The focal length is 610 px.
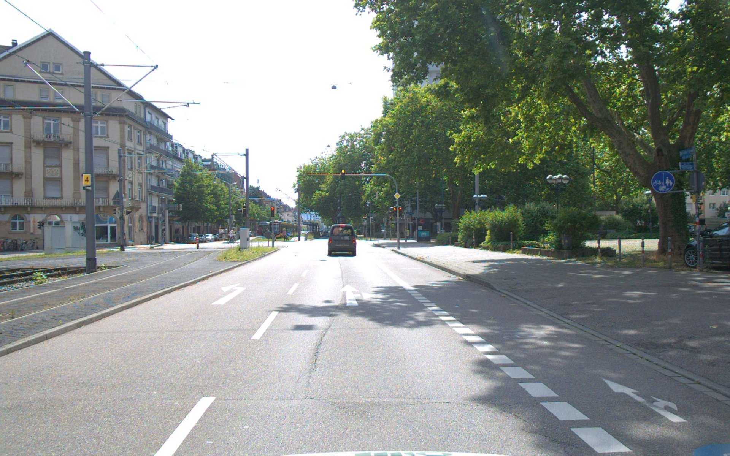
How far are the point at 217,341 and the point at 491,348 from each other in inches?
143

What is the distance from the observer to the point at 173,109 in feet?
73.4

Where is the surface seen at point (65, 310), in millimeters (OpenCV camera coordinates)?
(-5518, 1489, 11103)

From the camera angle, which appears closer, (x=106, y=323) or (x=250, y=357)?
(x=250, y=357)

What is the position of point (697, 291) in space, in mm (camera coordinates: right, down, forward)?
(6808, 1329, 12798)

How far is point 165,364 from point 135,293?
296 inches

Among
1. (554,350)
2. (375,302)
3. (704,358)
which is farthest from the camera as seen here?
(375,302)

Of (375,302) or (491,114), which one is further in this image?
(491,114)

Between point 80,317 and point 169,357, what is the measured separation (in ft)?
11.2

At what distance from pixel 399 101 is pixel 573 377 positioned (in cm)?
6390

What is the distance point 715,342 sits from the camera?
7750 mm

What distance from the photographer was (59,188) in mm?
71889

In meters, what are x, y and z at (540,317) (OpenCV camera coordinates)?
(2.94, 1.55, 10.65)

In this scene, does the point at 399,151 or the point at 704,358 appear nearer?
the point at 704,358

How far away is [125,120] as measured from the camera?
75570 millimetres

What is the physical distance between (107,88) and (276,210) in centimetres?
3862

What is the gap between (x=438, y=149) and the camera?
2403 inches

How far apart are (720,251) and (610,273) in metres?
3.12

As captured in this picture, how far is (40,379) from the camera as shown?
6.14 m

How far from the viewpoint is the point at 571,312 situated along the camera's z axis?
11216 millimetres

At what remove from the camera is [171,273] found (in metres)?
20.6

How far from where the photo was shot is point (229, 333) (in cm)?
897

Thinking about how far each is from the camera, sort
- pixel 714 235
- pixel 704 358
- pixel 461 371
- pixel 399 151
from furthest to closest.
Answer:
pixel 399 151, pixel 714 235, pixel 704 358, pixel 461 371
